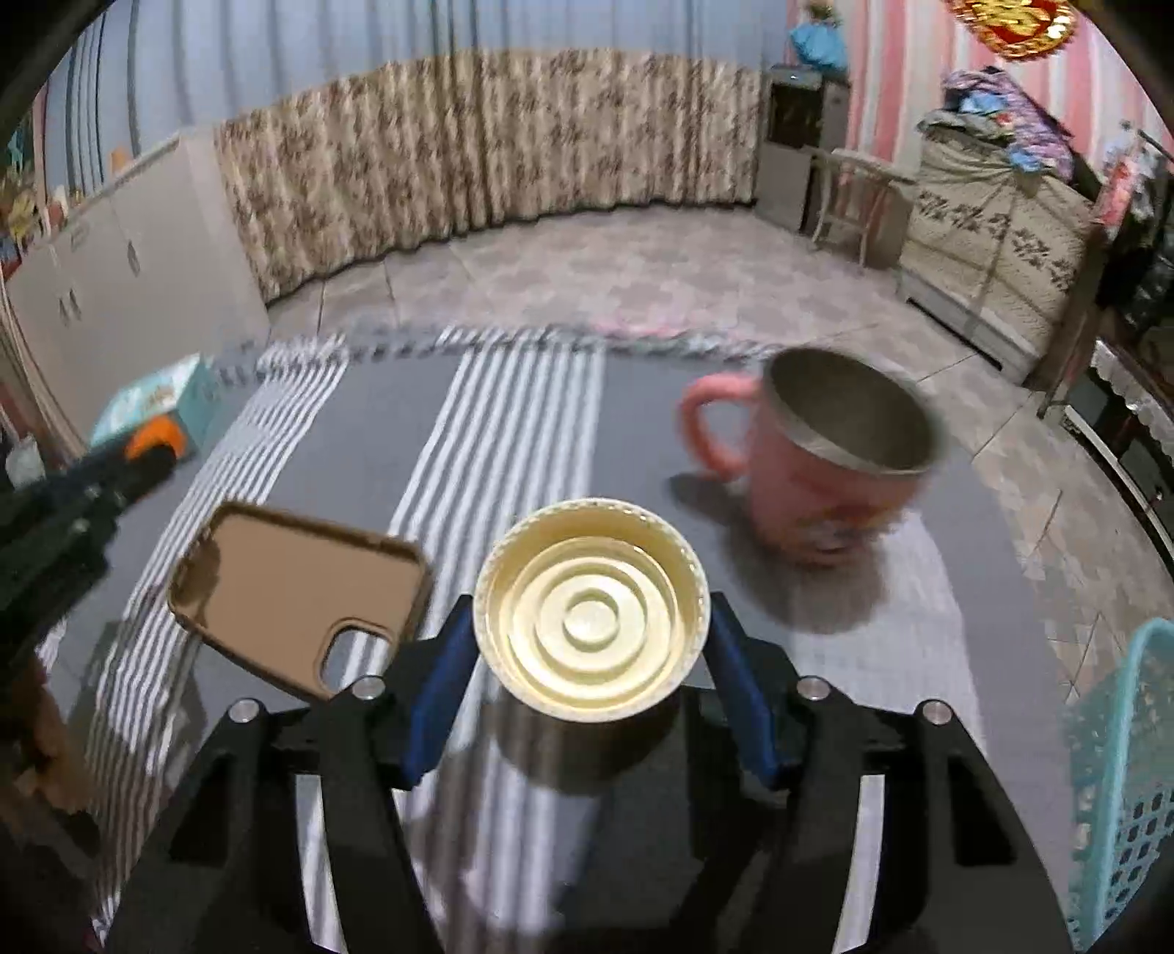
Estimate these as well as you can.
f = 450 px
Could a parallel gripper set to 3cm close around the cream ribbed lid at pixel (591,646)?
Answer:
nope
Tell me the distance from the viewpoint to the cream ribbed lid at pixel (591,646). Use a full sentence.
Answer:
The camera sees the cream ribbed lid at pixel (591,646) at a depth of 10.5cm.
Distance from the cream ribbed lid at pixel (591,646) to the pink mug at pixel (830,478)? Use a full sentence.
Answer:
Measured point to point, the pink mug at pixel (830,478) and the cream ribbed lid at pixel (591,646) are 9.2cm apart.
